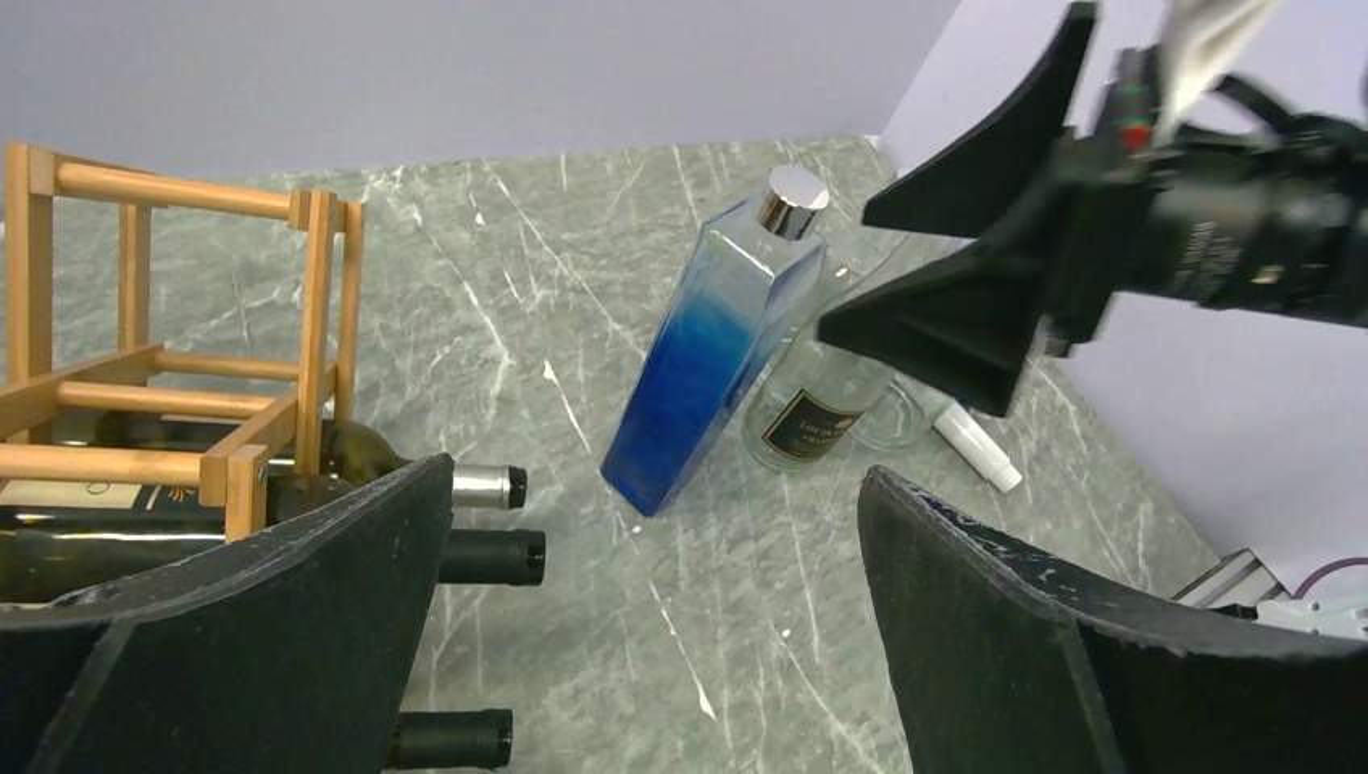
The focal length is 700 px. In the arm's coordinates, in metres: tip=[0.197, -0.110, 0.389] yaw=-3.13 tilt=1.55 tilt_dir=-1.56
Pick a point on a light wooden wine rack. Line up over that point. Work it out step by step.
Light wooden wine rack: at (102, 382)
Spot straight below the gripper: (508, 744)
Error right in the image ≈ -0.242 m
Error up in the image ≈ 0.148 m
Image right, in the arm's axes = (cos(yaw), sin(yaw)) = (cos(-3.13), sin(-3.13)) = (-1.000, -0.012)
Image up, in the arm's axes = (-sin(yaw), cos(yaw)) = (0.012, -1.000)
Move = error right × image right + error up × image up = -0.242 × (-1.000, -0.012) + 0.148 × (0.012, -1.000) = (0.244, -0.145) m
New position = tip + move = (0.197, -0.110) + (0.244, -0.145) = (0.441, -0.255) m
Distance to move = √(0.244² + (-0.145)²) = 0.284 m
Lined up before moving (within 0.02 m)? 0.284 ≥ 0.02, so no
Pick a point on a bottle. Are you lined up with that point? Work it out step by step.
Bottle: at (752, 270)
Spot straight below the gripper: (508, 744)
Error right in the image ≈ 0.073 m
Error up in the image ≈ 0.195 m
Image right, in the arm's axes = (cos(yaw), sin(yaw)) = (cos(-3.13), sin(-3.13)) = (-1.000, -0.012)
Image up, in the arm's axes = (-sin(yaw), cos(yaw)) = (0.012, -1.000)
Move = error right × image right + error up × image up = 0.073 × (-1.000, -0.012) + 0.195 × (0.012, -1.000) = (-0.071, -0.196) m
New position = tip + move = (0.197, -0.110) + (-0.071, -0.196) = (0.126, -0.306) m
Distance to move = √((-0.071)² + (-0.196)²) = 0.208 m
Lined up (within 0.02 m)? 0.208 ≥ 0.02, so no
